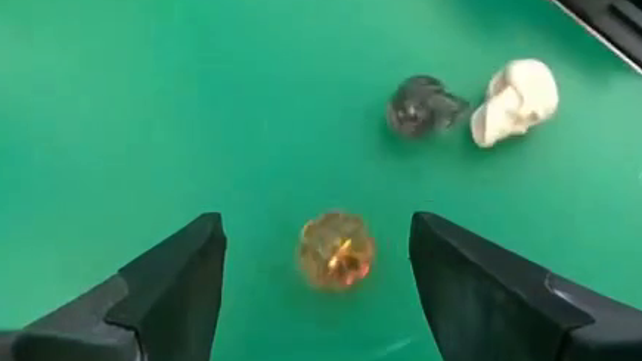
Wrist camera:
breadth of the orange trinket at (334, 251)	23 mm.
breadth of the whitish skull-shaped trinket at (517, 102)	21 mm.
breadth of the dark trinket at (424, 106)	21 mm.
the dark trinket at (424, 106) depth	162 mm.
